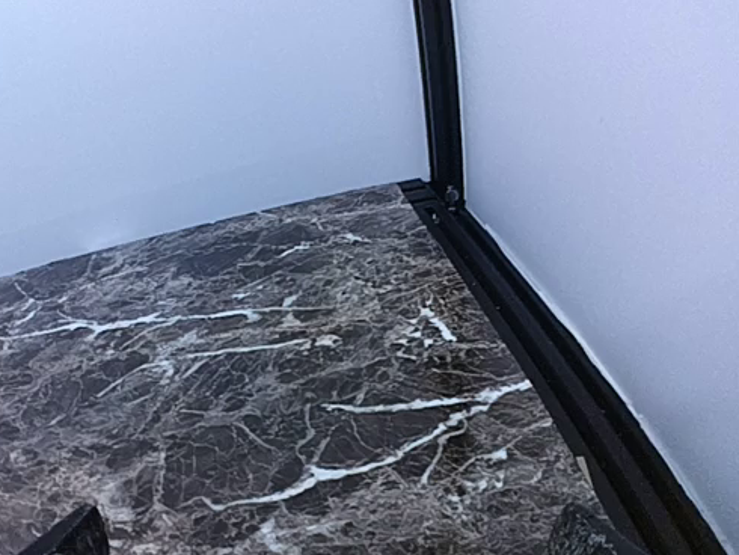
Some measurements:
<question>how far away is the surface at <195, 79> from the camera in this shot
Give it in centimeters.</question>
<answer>45.4 centimeters</answer>
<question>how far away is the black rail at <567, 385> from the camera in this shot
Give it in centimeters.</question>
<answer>29.2 centimeters</answer>
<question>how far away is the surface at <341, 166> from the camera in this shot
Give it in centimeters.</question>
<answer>53.9 centimeters</answer>
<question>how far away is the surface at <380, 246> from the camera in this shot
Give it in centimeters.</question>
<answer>41.9 centimeters</answer>
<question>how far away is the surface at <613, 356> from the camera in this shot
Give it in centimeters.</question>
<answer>31.9 centimeters</answer>
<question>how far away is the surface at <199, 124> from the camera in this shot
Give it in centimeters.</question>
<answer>47.9 centimeters</answer>
